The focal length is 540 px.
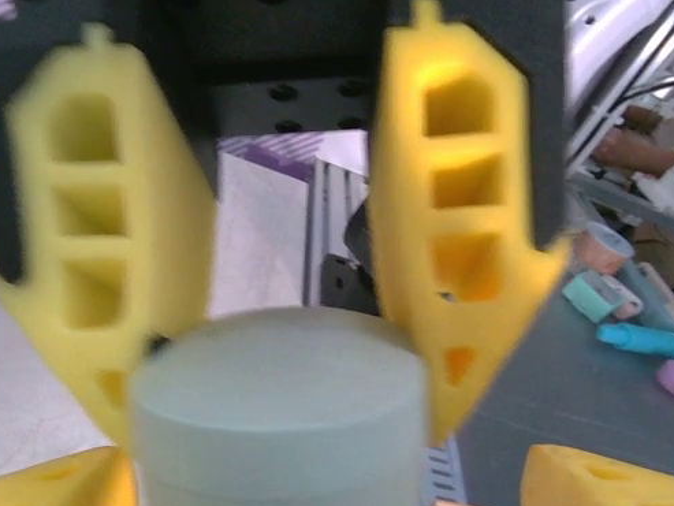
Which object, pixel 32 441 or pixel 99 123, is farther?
pixel 32 441

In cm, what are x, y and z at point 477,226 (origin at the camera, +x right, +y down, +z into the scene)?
(2.0, -0.4, 7.7)

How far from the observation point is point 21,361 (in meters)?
0.331

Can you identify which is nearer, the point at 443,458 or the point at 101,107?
the point at 101,107

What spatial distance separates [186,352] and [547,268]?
5.3cm

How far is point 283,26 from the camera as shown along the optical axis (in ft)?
0.343

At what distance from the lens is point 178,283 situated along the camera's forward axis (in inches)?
3.61

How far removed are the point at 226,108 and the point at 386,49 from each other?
0.053 metres

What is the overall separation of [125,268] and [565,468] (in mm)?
73

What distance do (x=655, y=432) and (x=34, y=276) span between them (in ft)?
2.148

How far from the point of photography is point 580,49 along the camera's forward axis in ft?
1.082

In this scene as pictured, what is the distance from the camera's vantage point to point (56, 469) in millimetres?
77

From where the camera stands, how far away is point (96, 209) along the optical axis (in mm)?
83

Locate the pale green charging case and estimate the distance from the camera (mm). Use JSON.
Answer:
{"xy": [278, 471], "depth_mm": 54}

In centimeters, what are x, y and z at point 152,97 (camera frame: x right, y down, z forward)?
(-2.9, -2.4, 8.4)

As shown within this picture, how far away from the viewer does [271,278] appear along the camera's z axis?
50.0cm

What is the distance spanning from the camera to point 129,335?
0.078 meters

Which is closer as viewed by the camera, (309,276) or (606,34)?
(606,34)
